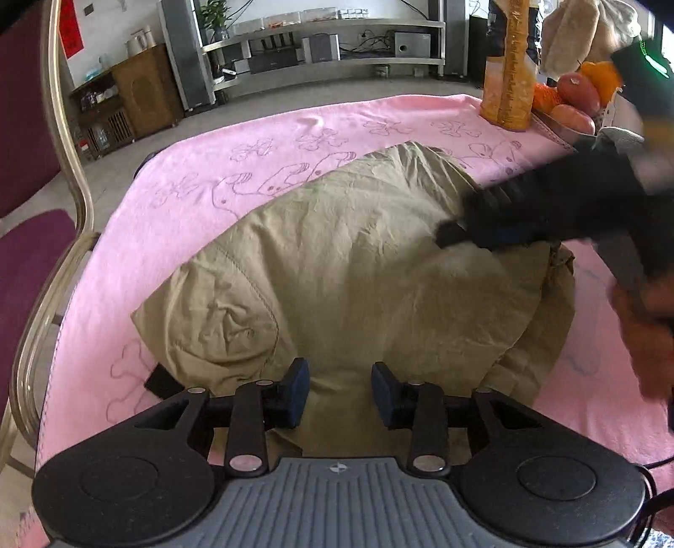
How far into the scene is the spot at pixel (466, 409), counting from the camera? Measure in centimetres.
The camera is 8.9 centimetres from the spot at pixel (466, 409).
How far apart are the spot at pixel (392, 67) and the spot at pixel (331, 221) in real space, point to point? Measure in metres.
Estimated: 2.257 metres.
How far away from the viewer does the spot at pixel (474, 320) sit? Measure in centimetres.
15.1 centimetres, roughly.
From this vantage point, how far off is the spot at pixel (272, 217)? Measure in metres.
Estimated at 0.192 metres.
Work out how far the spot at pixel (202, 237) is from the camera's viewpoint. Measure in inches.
Looks like 10.0 inches.
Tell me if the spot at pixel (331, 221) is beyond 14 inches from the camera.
No
